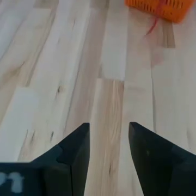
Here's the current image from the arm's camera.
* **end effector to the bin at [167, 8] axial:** 27.8 cm
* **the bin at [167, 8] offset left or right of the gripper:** Right 12.8 cm
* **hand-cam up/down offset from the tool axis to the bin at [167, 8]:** Up 10.6 cm
